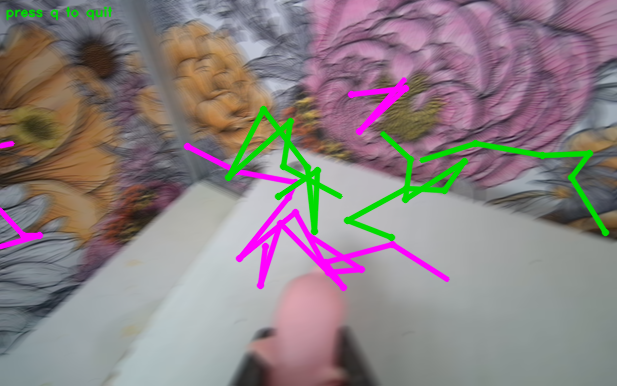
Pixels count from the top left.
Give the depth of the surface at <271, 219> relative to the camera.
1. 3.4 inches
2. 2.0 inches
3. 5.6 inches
3
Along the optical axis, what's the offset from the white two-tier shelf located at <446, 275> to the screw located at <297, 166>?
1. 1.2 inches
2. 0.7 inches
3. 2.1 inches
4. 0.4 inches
3
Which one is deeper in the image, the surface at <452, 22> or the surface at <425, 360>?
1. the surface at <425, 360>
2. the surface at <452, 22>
2
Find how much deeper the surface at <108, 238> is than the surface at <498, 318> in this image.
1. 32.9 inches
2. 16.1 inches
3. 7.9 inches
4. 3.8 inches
2
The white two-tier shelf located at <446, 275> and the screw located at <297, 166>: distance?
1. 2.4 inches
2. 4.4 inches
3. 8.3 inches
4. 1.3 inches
2
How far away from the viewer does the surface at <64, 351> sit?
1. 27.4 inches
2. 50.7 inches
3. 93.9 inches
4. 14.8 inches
4
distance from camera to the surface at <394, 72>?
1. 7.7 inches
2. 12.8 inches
2
